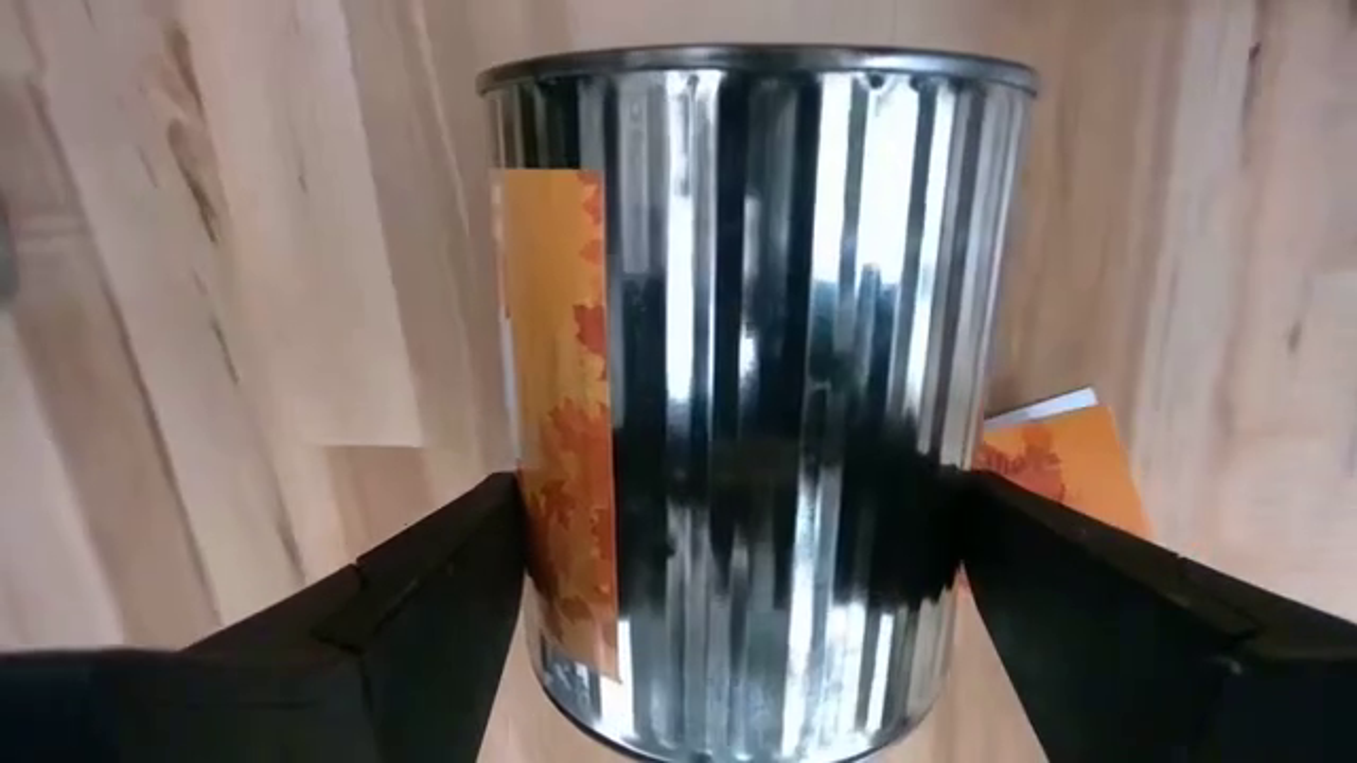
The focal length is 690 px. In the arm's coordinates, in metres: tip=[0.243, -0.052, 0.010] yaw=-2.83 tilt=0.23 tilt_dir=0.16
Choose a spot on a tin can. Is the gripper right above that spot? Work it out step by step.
Tin can: pixel (755, 382)
Going straight down, the gripper lands at: (758, 499)
Gap right in the picture ≈ 0.003 m
Gap up in the picture ≈ 0.028 m
Picture right, in the arm's axes = (cos(yaw), sin(yaw)) = (cos(-2.83), sin(-2.83)) = (-0.952, -0.307)
Picture up, in the arm's axes = (-sin(yaw), cos(yaw)) = (0.307, -0.952)
Move = gap right * picture right + gap up * picture up = 0.003 * (-0.952, -0.307) + 0.028 * (0.307, -0.952) = (0.006, -0.028) m
Goal = tip + move = (0.243, -0.052) + (0.006, -0.028) = (0.249, -0.080) m
Length of the move = sqrt(0.006^2 + (-0.028)^2) = 0.029 m
Lined up (within 0.02 m)? 0.029 >= 0.02, so no
